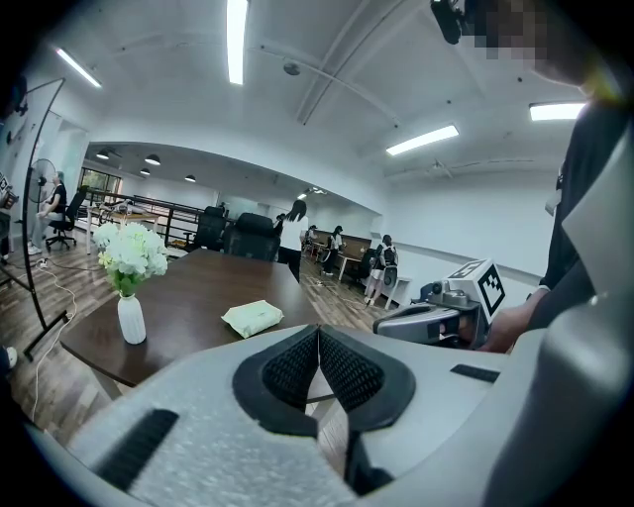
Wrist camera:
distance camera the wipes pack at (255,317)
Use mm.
418 millimetres
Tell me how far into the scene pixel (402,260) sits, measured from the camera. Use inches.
127.1 inches
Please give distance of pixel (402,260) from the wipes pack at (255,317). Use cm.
358.9 centimetres
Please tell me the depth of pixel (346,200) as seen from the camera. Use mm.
3434 millimetres
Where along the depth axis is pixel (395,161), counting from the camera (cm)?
299.6 centimetres
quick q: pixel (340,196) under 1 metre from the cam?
no
